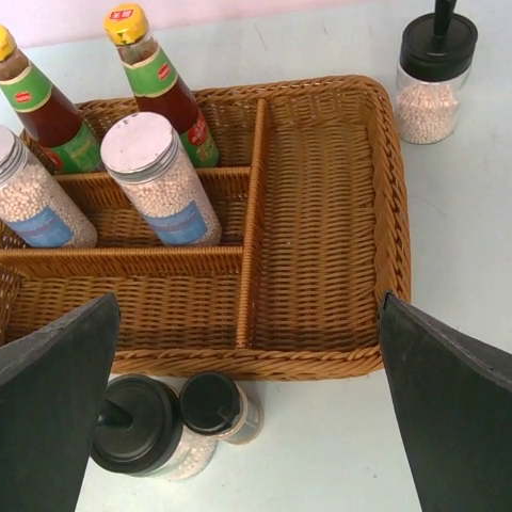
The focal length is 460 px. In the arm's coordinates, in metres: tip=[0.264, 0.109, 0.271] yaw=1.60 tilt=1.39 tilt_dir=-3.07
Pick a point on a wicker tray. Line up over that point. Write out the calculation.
Wicker tray: pixel (252, 308)
Where the gripper would land: (317, 425)
Error right in the image: about -0.045 m
Error up in the image: about 0.089 m
Image right, in the arm's axes = (cos(yaw), sin(yaw)) = (cos(1.60), sin(1.60)) = (-0.029, 1.000)
Image up, in the arm's axes = (-sin(yaw), cos(yaw)) = (-1.000, -0.029)
Move = error right * image right + error up * image up = -0.045 * (-0.029, 1.000) + 0.089 * (-1.000, -0.029) = (-0.088, -0.048) m
New position = tip + move = (0.264, 0.109) + (-0.088, -0.048) = (0.176, 0.061) m
Length of the move = sqrt((-0.088)^2 + (-0.048)^2) = 0.100 m
Lined up before moving (within 0.02 m)? 0.100 >= 0.02, so no
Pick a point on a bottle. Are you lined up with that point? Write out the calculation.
Bottle: pixel (50, 117)
Where the gripper would land: (317, 425)
Error right in the image: about -0.219 m
Error up in the image: about 0.258 m
Image right, in the arm's axes = (cos(yaw), sin(yaw)) = (cos(1.60), sin(1.60)) = (-0.029, 1.000)
Image up, in the arm's axes = (-sin(yaw), cos(yaw)) = (-1.000, -0.029)
Move = error right * image right + error up * image up = -0.219 * (-0.029, 1.000) + 0.258 * (-1.000, -0.029) = (-0.252, -0.226) m
New position = tip + move = (0.264, 0.109) + (-0.252, -0.226) = (0.012, -0.117) m
Length of the move = sqrt((-0.252)^2 + (-0.226)^2) = 0.338 m
Lined up (within 0.02 m)? 0.338 >= 0.02, so no
